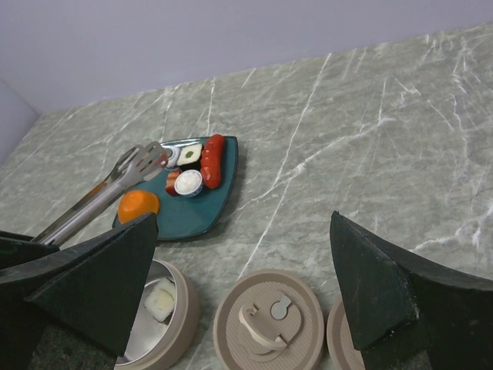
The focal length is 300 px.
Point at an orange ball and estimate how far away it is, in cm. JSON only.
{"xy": [137, 202], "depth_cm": 43.7}
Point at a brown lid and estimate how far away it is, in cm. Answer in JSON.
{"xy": [269, 317], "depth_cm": 30.6}
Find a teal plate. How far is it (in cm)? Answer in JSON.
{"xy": [183, 217], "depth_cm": 42.7}
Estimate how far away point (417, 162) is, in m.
0.376
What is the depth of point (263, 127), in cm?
50.5
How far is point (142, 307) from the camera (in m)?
0.370
